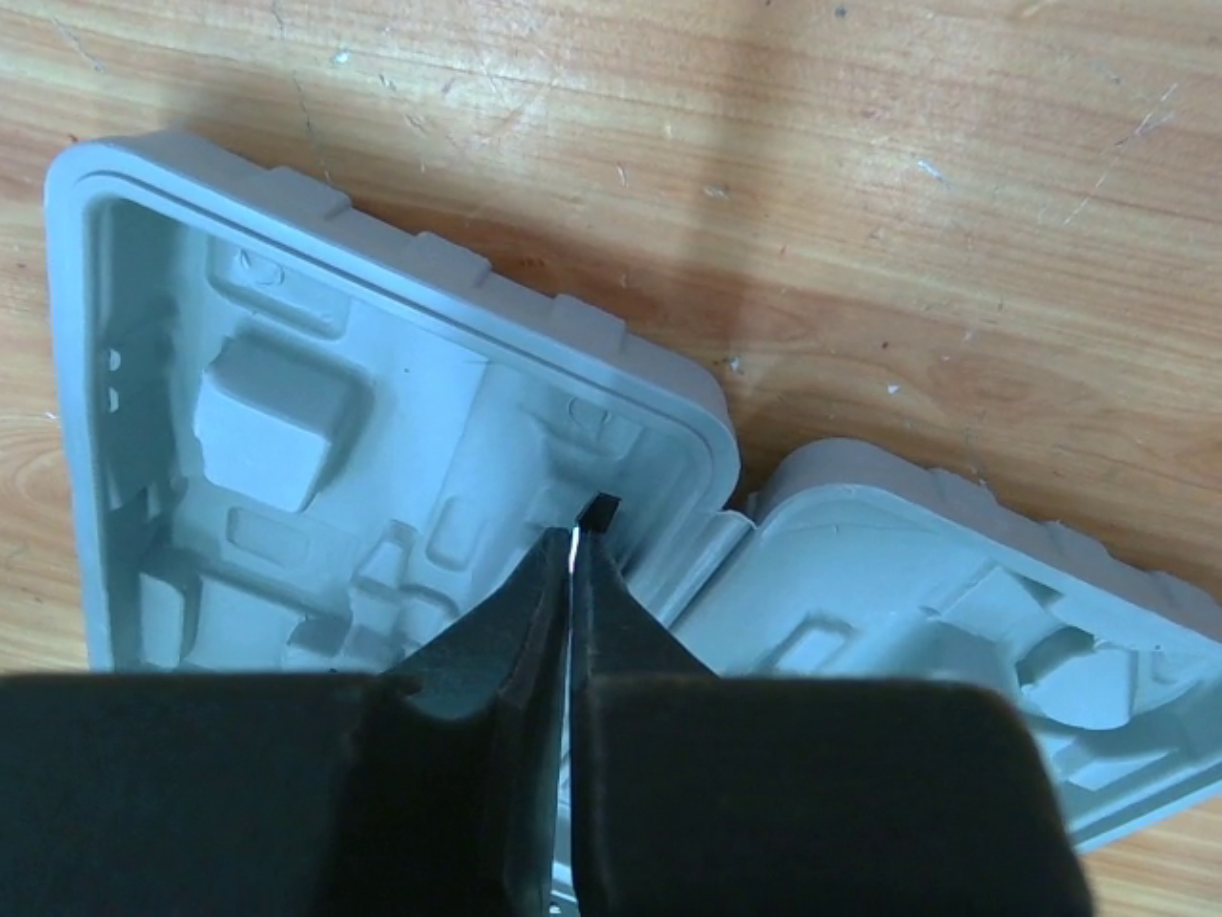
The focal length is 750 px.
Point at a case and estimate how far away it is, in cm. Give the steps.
Location: (329, 425)
Edges: (60, 385), (1206, 595)
Size in pixels = sqrt((1206 - 60)^2 + (595 - 385)^2) = 1165 px
True size ≈ 23.1 cm
Depth = focal length * true size / size in pixels = 750 * 23.1 / 1165 = 14.9 cm
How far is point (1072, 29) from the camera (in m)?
0.100
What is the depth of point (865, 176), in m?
0.116
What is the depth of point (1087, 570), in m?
0.139
